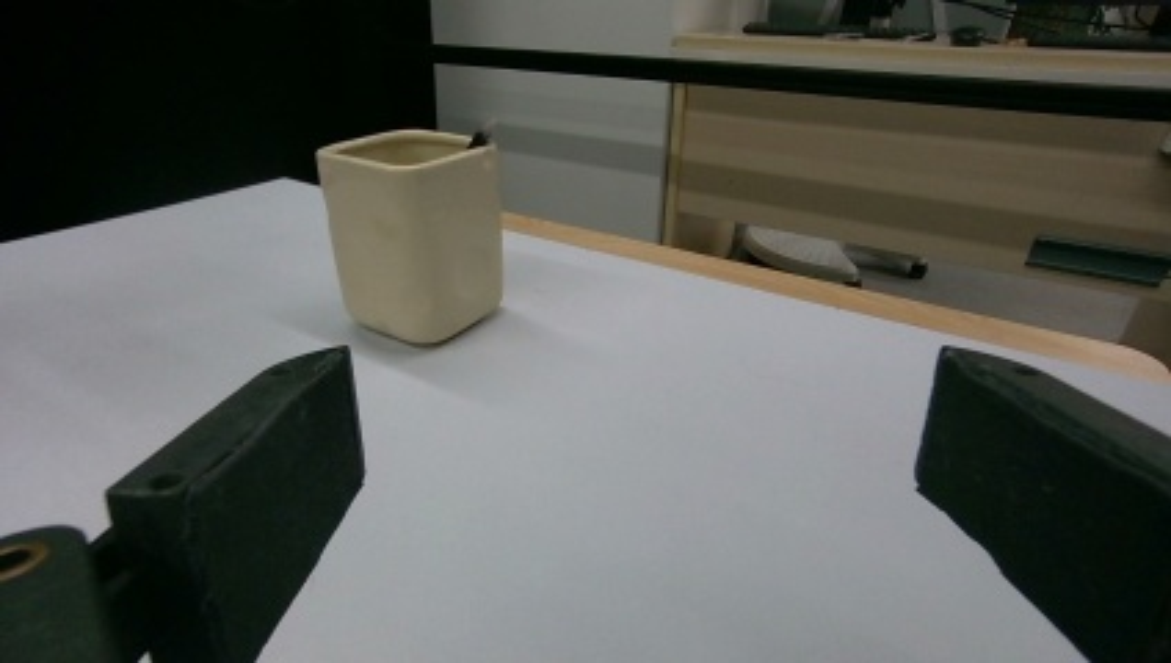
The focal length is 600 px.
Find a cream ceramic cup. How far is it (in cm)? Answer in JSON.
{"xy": [407, 186], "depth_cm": 30.0}
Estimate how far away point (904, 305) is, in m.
0.46
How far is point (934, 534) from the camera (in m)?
0.23
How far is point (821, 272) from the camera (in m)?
1.85
